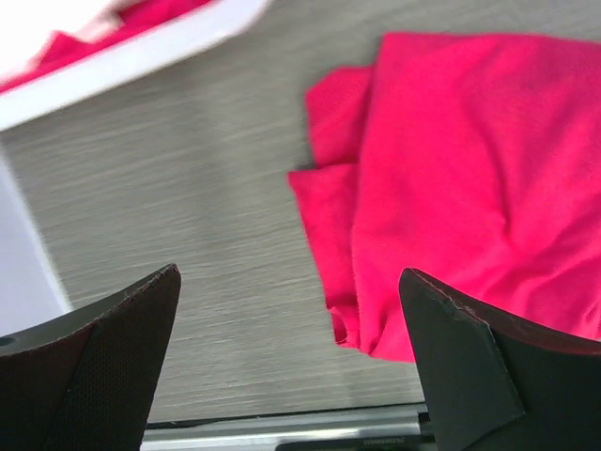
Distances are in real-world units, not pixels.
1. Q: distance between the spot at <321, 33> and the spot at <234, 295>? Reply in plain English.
Straight-line distance, the spot at <321, 33> to the spot at <234, 295>: 19.9 cm.
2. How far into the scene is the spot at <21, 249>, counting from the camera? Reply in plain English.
Along the camera's viewing axis, the spot at <21, 249> is 34.6 cm out.
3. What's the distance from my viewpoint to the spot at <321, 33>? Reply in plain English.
Looking through the camera, the spot at <321, 33> is about 23.0 cm away.
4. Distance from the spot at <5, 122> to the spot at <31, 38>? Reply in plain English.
The straight-line distance between the spot at <31, 38> and the spot at <5, 122> is 8.0 cm.
